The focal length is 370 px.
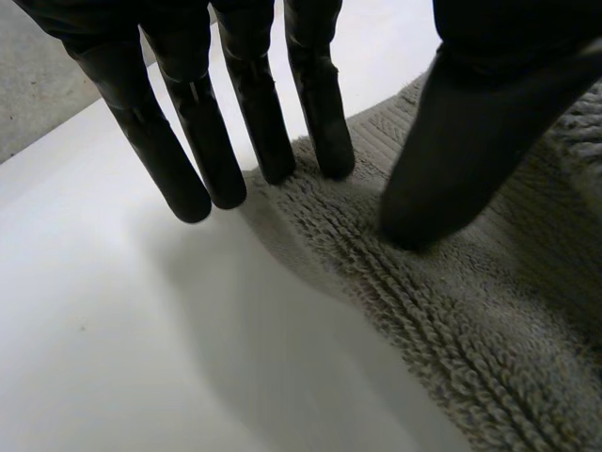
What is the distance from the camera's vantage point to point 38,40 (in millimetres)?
411

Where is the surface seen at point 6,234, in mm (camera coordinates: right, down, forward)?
(-222, 4, 274)

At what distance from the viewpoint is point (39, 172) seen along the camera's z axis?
1.139 feet

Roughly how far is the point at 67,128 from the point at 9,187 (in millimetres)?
104

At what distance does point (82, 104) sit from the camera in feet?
1.50

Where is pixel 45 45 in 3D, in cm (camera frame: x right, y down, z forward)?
(-29.1, -20.8, 41.6)

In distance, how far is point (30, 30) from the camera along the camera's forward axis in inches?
15.90

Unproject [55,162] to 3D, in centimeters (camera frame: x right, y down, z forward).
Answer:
(-23.4, -6.3, 34.8)

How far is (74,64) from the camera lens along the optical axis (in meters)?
0.44

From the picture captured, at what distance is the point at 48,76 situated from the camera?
0.43 meters

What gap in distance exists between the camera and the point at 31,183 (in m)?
0.33

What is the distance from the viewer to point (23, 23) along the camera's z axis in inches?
15.67

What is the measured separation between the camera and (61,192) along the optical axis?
0.29 meters

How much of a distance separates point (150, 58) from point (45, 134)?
0.529 ft
